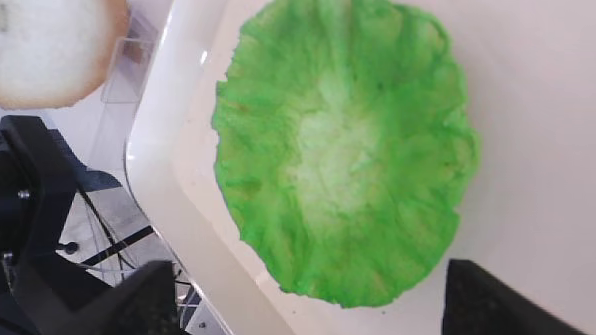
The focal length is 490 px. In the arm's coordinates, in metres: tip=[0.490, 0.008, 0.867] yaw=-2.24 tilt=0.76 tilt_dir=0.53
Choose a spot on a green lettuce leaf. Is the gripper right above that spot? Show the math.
Green lettuce leaf: pixel (349, 153)
Spot straight below the gripper: (429, 247)
Gap right in the image ≈ -0.035 m
Gap up in the image ≈ 0.031 m
Image right, in the arm's axes = (cos(yaw), sin(yaw)) = (cos(-2.24), sin(-2.24)) = (-0.620, -0.784)
Image up, in the arm's axes = (-sin(yaw), cos(yaw)) = (0.784, -0.620)
Move = gap right × image right + gap up × image up = -0.035 × (-0.620, -0.784) + 0.031 × (0.784, -0.620) = (0.046, 0.008) m
New position = tip + move = (0.490, 0.008) + (0.046, 0.008) = (0.536, 0.016) m
Distance to move = √(0.046² + 0.008²) = 0.047 m
Lined up (within 0.02 m)? 0.047 ≥ 0.02, so no
